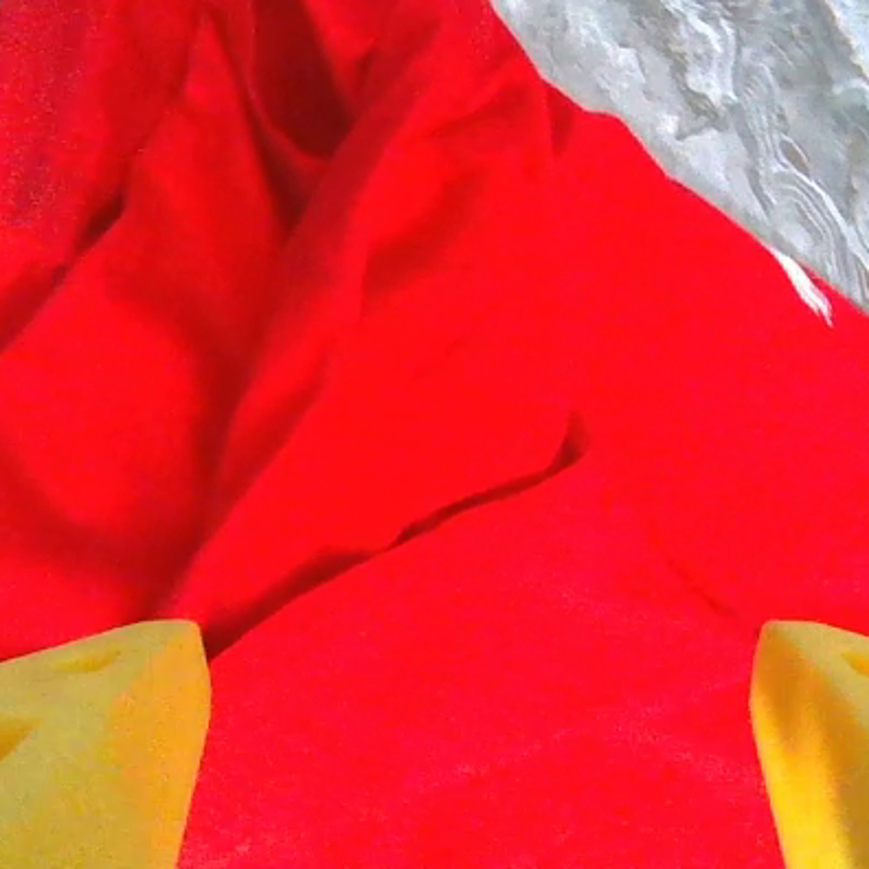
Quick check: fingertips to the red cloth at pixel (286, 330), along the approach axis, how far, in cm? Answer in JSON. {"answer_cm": 10.8}
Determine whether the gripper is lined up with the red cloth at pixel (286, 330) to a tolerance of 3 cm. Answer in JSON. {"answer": false}
